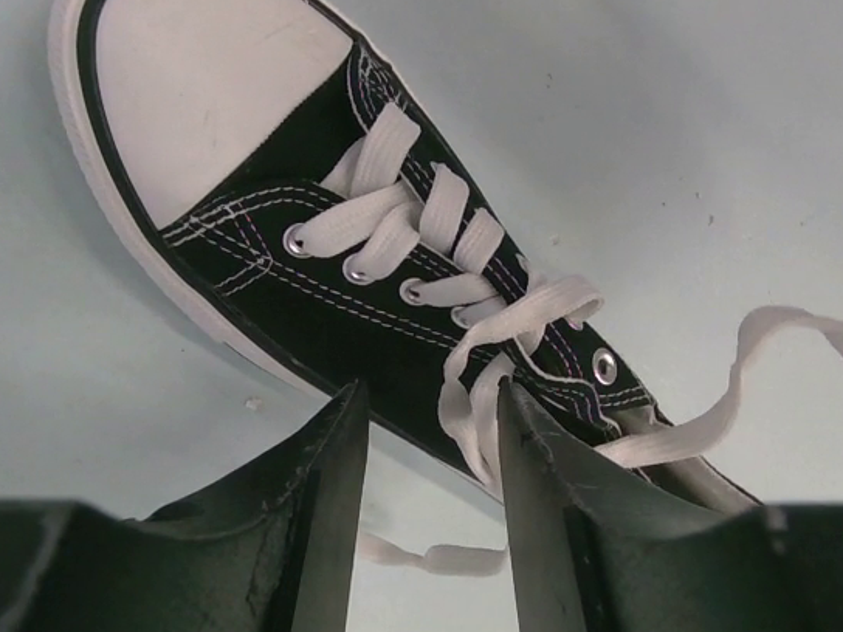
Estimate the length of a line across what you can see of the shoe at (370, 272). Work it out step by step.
Actual span ≈ 8.0 cm
Edge pixels: (265, 368), (473, 180)
Span in the image = √((473 − 265)² + (368 − 180)²) = 280 px
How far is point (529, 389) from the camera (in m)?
0.161
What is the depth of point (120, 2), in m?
0.132
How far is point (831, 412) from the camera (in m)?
0.314
